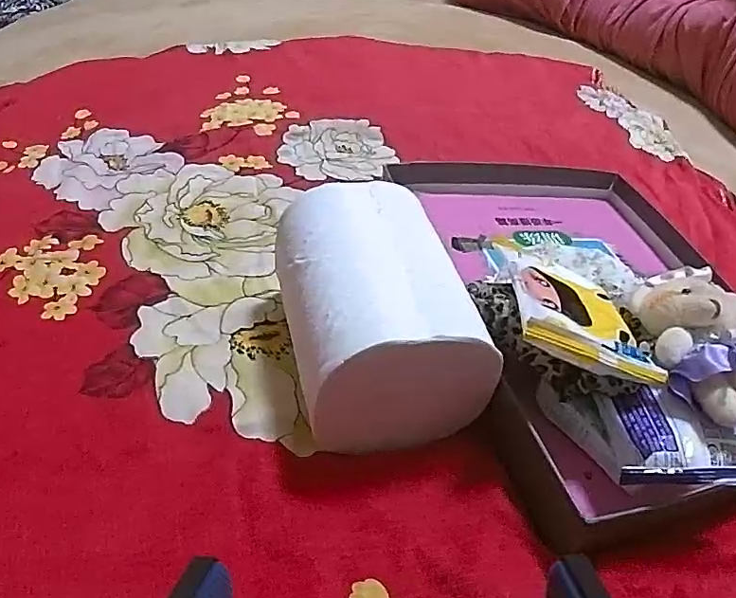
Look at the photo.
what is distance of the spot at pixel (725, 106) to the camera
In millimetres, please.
Roughly 816 millimetres.
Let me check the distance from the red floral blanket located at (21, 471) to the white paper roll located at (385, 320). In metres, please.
Best guess: 0.196 metres.
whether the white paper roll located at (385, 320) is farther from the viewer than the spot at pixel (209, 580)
yes
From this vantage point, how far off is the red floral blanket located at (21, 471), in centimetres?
Maybe 24.6 centimetres.
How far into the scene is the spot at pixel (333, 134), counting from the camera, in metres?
Roughly 0.554 metres from the viewpoint.
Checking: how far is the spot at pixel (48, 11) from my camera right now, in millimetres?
Looks like 1074 millimetres.
